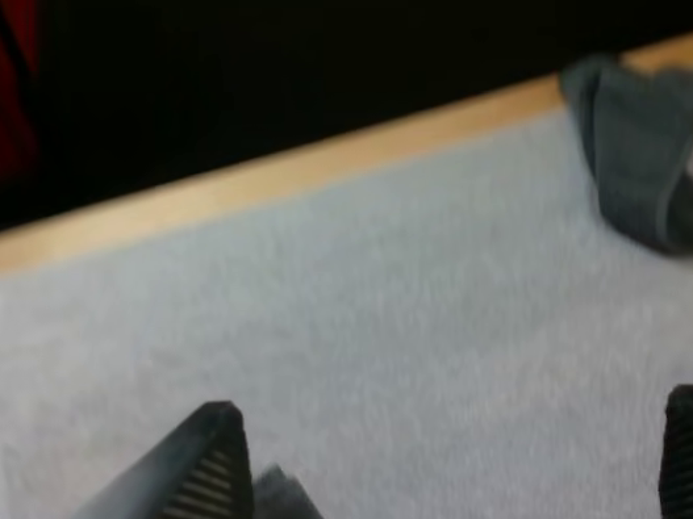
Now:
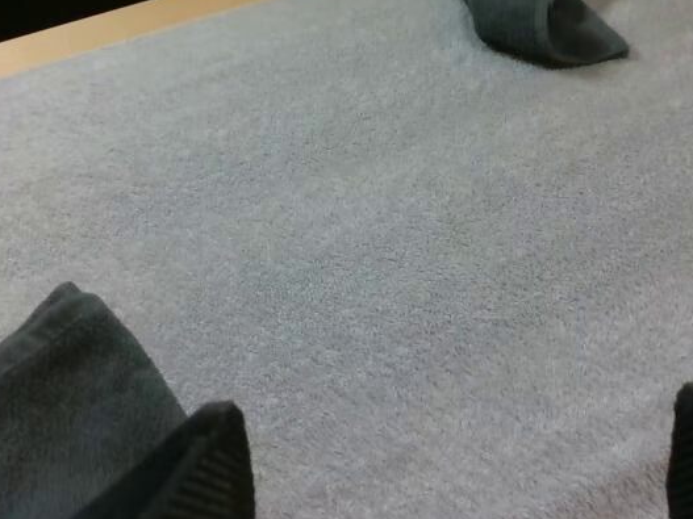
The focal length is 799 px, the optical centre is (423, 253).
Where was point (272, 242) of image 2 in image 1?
[421, 416]
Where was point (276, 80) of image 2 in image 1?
[425, 246]
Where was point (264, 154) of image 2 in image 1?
[414, 324]
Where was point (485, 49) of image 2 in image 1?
[607, 228]
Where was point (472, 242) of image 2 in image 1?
[588, 437]
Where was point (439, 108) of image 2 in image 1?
[565, 290]
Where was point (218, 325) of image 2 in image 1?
[377, 495]
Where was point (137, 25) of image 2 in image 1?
[308, 175]
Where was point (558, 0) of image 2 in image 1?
[677, 189]
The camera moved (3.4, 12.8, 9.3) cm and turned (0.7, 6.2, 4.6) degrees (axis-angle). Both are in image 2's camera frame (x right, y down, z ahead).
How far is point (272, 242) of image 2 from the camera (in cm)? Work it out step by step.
Match in image 1: (421, 416)
Lens distortion: small
Without the rotation = (421, 416) rotated by (-0.7, -6.2, -4.6) degrees = (348, 430)
Disparity in y = 430 - 242 = 188 px
Pixels from centre = 430 - 253 = 177 px
Depth = (focal length · move down - pixels from centre · move ahead) / disparity = (799 · 12.8 - 177 · 9.3) / 188 = (10227.2 - 1646.1) / 188 = 8581.1 / 188 = 45.6 cm
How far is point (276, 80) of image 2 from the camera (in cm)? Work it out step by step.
Match in image 1: (425, 246)
Lens distortion: small
Without the rotation = (425, 246) rotated by (-0.7, -6.2, -4.6) degrees = (338, 259)
Disparity in y = 259 - 80 = 179 px
Pixels from centre = 259 - 253 = 6 px
Depth = (focal length · move down - pixels from centre · move ahead) / disparity = (799 · 12.8 - 6 · 9.3) / 179 = (10227.2 - 55.8) / 179 = 10171.4 / 179 = 56.8 cm
